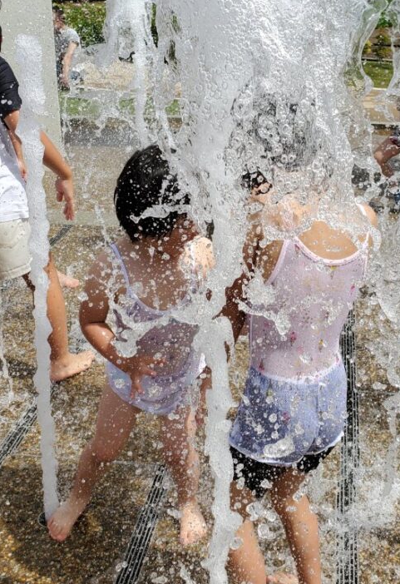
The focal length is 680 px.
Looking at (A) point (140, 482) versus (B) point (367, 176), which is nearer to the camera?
(A) point (140, 482)

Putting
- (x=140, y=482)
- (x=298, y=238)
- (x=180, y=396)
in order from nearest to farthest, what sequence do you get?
(x=298, y=238)
(x=180, y=396)
(x=140, y=482)

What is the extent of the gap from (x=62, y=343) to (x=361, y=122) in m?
5.75

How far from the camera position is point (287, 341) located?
168 centimetres

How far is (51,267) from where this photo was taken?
124 inches

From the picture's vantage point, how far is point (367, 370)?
10.8 feet

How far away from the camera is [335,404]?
5.75 feet

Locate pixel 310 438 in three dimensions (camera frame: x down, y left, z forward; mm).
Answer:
(369, -281, 1722)

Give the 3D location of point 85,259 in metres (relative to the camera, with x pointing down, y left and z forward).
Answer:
(-0.22, 0.77, 4.64)

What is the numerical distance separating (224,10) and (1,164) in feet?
4.28

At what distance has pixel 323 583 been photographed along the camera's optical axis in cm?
208

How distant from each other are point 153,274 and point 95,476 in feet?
2.58

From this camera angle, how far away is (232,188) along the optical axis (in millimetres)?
1616

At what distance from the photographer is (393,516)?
2.33m

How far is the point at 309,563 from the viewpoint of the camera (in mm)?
1895

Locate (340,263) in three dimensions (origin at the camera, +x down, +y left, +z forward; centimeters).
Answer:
(-7, -33, 159)

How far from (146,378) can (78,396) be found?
113 centimetres

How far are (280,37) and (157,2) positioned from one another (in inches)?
13.5

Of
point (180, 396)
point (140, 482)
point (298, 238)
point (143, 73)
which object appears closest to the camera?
point (298, 238)

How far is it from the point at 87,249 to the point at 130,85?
6126mm

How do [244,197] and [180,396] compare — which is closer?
[244,197]

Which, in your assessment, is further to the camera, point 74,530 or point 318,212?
point 74,530

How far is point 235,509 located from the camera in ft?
5.80
